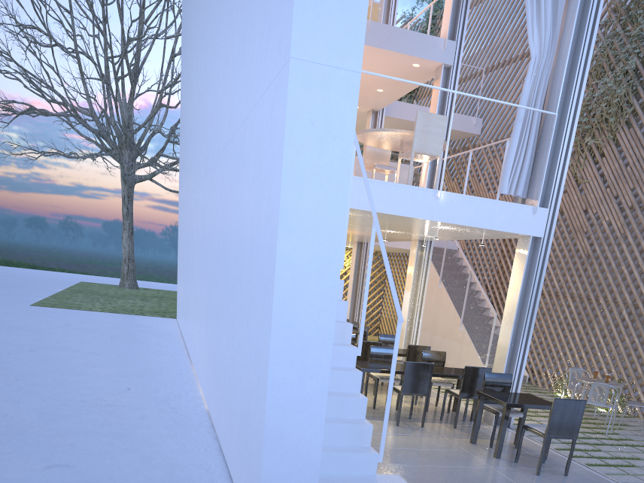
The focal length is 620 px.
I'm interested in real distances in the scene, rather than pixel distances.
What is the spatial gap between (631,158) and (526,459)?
11.5ft

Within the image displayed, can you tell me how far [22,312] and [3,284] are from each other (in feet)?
15.2

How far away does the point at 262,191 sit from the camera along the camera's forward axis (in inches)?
86.5

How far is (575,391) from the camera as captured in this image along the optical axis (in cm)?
465

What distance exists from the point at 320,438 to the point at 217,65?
8.74 ft

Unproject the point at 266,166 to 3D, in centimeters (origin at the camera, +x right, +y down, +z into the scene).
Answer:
(-17, -21, 216)

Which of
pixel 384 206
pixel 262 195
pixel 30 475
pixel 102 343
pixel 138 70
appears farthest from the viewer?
pixel 138 70

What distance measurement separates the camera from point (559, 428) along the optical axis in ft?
10.0

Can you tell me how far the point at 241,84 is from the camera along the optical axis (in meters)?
2.92

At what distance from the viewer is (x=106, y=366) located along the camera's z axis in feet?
16.2

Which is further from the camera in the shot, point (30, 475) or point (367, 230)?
point (367, 230)

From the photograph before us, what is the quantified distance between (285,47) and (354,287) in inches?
235

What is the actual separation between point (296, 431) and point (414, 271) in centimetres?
421

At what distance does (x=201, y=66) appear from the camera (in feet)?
17.7

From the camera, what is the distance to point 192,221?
19.8 ft

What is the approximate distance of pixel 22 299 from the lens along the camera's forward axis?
9623 millimetres

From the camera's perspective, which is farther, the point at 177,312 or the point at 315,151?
the point at 177,312

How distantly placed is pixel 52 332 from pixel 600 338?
5330 millimetres

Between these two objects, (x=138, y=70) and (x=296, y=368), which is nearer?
(x=296, y=368)

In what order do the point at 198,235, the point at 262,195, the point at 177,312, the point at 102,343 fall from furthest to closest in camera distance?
the point at 177,312
the point at 102,343
the point at 198,235
the point at 262,195

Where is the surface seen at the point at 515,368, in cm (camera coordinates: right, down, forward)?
(130, 78, 418)

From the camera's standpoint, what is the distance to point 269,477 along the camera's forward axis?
6.11ft

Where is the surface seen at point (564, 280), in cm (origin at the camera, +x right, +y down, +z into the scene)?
(238, 35, 640)
